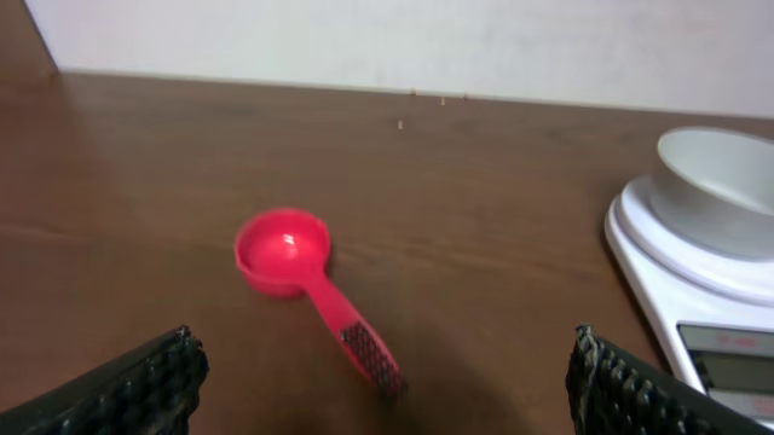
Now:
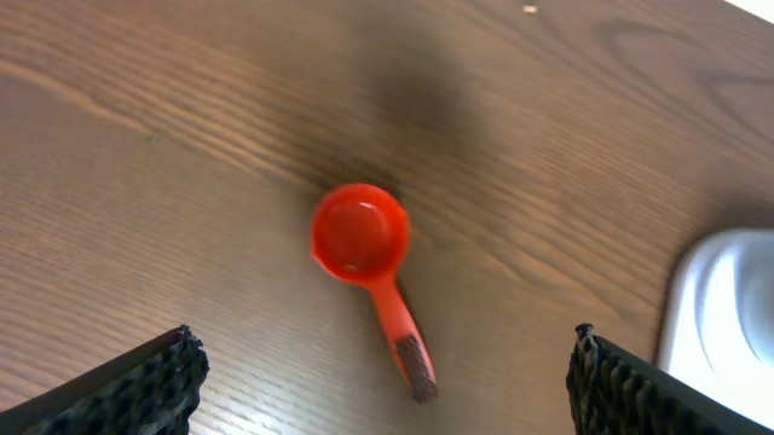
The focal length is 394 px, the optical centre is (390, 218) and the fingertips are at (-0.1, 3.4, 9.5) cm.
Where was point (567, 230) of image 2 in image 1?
[489, 231]
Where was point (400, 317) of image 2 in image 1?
[343, 307]
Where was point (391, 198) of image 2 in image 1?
[309, 216]
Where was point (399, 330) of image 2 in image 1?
[344, 320]
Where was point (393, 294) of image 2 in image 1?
[330, 288]
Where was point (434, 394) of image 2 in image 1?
[402, 386]
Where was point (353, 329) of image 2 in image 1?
[297, 342]
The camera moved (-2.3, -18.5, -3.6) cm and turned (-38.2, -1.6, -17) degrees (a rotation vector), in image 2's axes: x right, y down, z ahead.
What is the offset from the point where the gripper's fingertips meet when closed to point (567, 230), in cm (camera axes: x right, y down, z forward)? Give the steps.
Match in image 1: (489, 231)
Lens distortion: small
Without the rotation = (489, 231) rotated by (38.2, 1.6, 17) degrees = (558, -26)
Disparity in y = -26 - 230 = -256 px
Pixels from centre = -26 - 218 = -244 px
Depth = (focal length * move down - pixels from centre * move ahead) / disparity = (394 * (-18.5) - (-244) * (-3.6)) / (-256) = (-7289 - 878.4) / (-256) = -8167.4 / (-256) = 31.9 cm
Right of the camera = (x - centre x) * depth / focal length = (567 - 390) * 31.9 / 394 = 14.3 cm
Down from the camera = (y - centre y) * depth / focal length = (230 - 218) * 31.9 / 394 = 1.0 cm
From the fingertips = (right, down, depth) - fingertips = (14.3, 1.0, 31.9) - (-0.1, 3.4, 9.5) = (14.4, -2.4, 22.4) cm
Between the fingers? no
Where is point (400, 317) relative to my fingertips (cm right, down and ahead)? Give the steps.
Match in image 1: (343, 307)
Lens distortion: small
Without the rotation = (343, 307) rotated by (38.2, 1.6, 17) degrees = (367, 16)
Disparity in y = 16 - 317 = -301 px
Pixels from centre = 16 - 218 = -202 px
Depth = (focal length * move down - pixels from centre * move ahead) / disparity = (394 * (-18.5) - (-202) * (-3.6)) / (-301) = (-7289 - 727.2) / (-301) = -8016.2 / (-301) = 26.6 cm
Right of the camera = (x - centre x) * depth / focal length = (400 - 390) * 26.6 / 394 = 0.7 cm
Down from the camera = (y - centre y) * depth / focal length = (317 - 218) * 26.6 / 394 = 6.7 cm
From the fingertips = (right, down, depth) - fingertips = (0.7, 6.7, 26.6) - (-0.1, 3.4, 9.5) = (0.8, 3.3, 17.1) cm
Between the fingers? no
